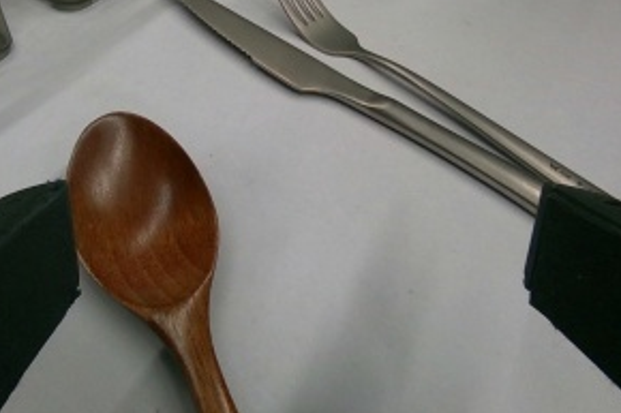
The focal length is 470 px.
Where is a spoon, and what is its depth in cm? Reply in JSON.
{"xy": [146, 221], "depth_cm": 14.1}
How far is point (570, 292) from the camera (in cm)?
7.5
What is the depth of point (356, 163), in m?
0.175
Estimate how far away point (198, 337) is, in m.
0.117
